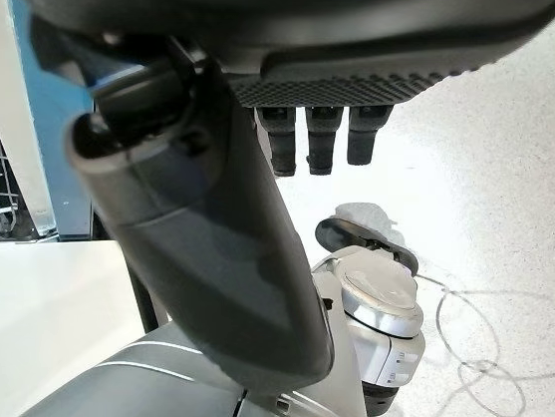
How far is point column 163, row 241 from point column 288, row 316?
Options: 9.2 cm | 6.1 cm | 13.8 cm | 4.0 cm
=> 4.0 cm
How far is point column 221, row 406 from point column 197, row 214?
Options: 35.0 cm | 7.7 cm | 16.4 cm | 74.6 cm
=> 7.7 cm
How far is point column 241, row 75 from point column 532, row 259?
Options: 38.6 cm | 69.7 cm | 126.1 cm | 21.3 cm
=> 69.7 cm
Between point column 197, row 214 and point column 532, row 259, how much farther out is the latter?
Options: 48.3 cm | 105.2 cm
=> 48.3 cm
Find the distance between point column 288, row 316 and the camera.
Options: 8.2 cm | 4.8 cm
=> 8.2 cm
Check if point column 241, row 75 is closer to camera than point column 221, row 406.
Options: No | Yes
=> Yes
